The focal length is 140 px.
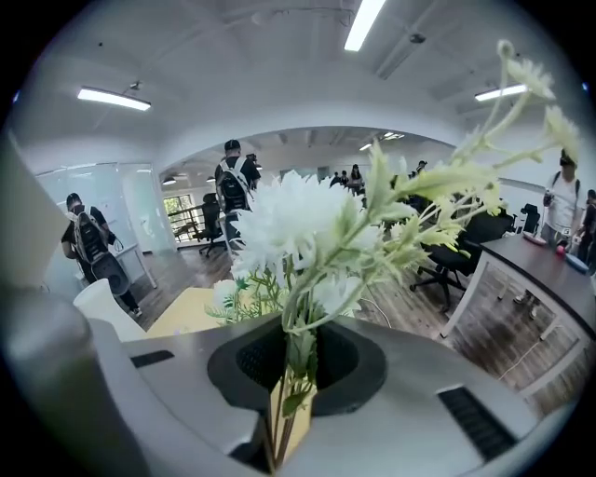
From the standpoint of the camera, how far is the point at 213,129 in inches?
92.12

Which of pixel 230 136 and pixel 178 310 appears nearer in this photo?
pixel 178 310

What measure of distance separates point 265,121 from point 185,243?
369.9 cm

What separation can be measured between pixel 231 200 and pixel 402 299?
2.049 metres

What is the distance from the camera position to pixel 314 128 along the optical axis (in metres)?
2.446

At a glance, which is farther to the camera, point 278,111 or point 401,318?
point 278,111

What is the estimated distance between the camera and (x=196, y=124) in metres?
2.258

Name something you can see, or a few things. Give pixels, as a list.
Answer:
- stems (290, 386)
- white blooms (293, 223)

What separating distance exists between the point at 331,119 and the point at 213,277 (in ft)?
11.915

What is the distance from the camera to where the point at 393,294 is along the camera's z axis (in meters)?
1.282

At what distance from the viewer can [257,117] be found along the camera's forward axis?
231.0 centimetres

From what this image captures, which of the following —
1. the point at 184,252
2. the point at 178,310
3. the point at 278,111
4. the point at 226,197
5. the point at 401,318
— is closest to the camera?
the point at 178,310

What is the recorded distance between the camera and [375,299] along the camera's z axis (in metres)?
1.274

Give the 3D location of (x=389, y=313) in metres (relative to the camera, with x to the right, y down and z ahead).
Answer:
(0.821, 0.672, 1.087)

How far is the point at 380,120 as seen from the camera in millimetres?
2252

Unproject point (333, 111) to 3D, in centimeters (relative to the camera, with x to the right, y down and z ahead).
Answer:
(68.6, -264.5, 225.6)

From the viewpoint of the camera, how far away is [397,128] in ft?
7.428

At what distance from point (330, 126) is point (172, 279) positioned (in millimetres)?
4171
